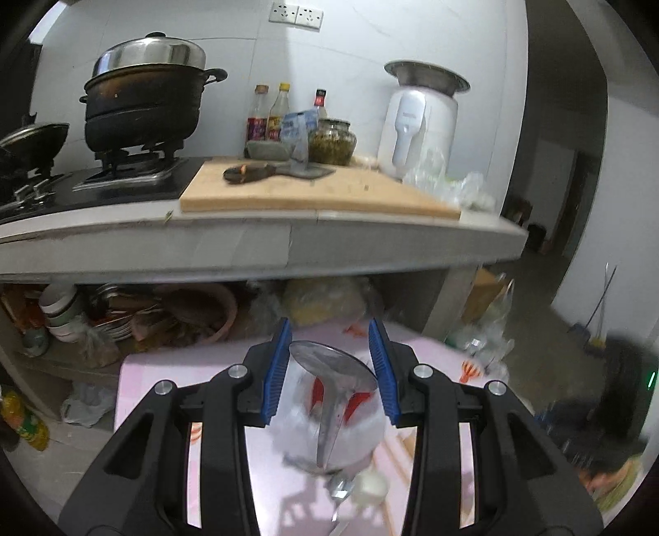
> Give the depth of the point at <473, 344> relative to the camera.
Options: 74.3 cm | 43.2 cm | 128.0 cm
74.3 cm
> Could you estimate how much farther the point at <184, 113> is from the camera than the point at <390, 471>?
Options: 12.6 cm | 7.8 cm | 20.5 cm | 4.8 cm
7.8 cm
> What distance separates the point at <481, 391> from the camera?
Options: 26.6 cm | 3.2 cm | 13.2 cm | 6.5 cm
6.5 cm
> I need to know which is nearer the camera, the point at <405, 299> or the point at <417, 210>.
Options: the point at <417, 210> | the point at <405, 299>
the point at <417, 210>
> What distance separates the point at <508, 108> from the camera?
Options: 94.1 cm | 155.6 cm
94.1 cm
